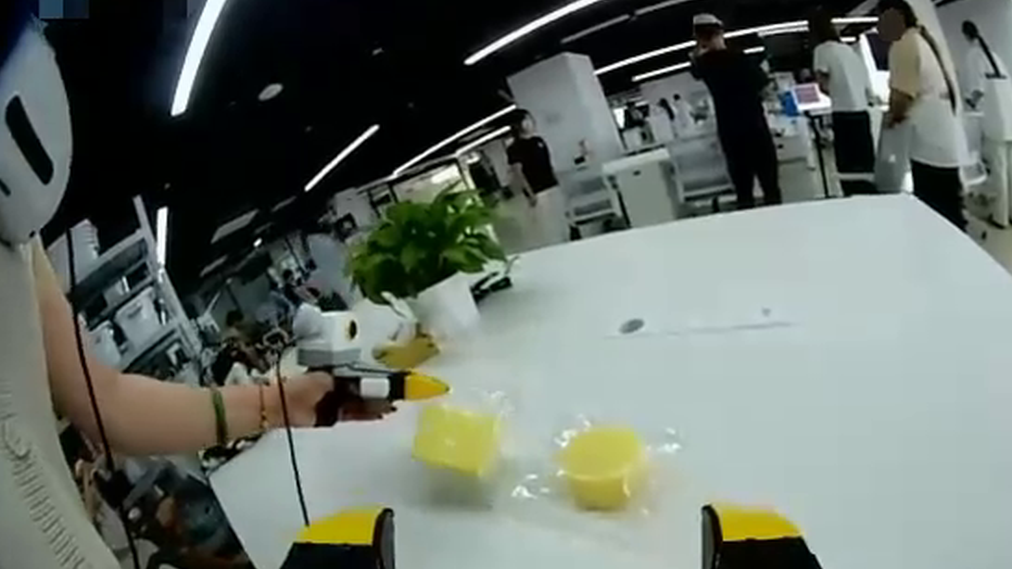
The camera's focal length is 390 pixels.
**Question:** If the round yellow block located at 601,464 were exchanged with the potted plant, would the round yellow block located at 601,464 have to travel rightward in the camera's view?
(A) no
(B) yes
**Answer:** (A) no

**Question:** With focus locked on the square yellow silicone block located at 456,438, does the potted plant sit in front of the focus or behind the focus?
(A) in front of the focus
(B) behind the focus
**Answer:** (B) behind the focus

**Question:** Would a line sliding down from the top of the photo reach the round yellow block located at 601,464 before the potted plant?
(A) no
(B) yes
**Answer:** (A) no

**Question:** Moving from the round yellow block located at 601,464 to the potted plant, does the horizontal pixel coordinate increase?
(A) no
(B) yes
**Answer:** (A) no

